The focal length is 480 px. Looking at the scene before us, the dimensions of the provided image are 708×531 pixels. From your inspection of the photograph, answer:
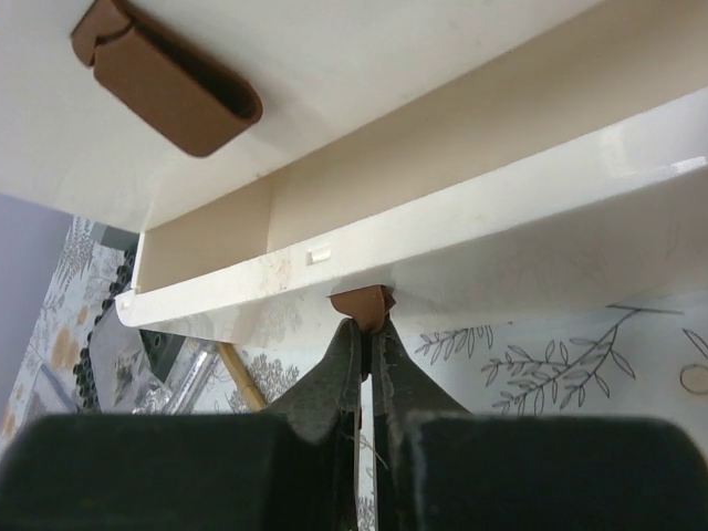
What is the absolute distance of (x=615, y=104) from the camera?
0.147m

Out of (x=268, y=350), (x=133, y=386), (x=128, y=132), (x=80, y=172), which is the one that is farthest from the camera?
(x=133, y=386)

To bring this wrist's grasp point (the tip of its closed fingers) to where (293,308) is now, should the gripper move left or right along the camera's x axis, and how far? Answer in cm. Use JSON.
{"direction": "left", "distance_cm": 2.3}

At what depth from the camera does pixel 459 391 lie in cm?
17.2

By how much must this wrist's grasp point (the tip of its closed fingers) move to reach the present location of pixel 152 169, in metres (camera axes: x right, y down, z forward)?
(-0.069, -0.051, 0.006)

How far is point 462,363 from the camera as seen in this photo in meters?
0.175

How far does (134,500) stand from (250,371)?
0.786 feet

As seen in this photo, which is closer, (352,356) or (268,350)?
(352,356)

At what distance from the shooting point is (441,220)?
10.3 centimetres

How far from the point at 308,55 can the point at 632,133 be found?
0.066 metres

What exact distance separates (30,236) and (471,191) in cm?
65.8

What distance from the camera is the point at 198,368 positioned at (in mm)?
298

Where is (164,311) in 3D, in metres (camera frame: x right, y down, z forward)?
(-0.069, 0.017, 0.176)

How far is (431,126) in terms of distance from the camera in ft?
0.656

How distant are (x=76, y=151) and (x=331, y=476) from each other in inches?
5.48

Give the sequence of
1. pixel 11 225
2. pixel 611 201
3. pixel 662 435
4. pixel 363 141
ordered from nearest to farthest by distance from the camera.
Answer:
pixel 662 435 < pixel 611 201 < pixel 363 141 < pixel 11 225

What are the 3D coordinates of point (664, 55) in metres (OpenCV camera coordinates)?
(0.094, -0.064, 0.141)

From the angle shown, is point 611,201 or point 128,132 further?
point 128,132

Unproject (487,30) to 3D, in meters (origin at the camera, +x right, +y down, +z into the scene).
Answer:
(0.027, -0.047, 0.094)

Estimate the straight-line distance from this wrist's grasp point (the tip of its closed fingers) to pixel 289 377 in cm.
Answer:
10.4

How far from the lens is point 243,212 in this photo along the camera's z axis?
250mm

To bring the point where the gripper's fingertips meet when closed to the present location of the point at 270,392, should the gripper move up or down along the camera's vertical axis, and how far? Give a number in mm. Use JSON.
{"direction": "down", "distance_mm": 45}

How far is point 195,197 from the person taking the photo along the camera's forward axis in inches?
6.79

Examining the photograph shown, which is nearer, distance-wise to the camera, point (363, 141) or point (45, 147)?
point (45, 147)

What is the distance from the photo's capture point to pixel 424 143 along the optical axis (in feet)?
0.656

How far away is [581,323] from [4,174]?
198mm

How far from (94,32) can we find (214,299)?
82 mm
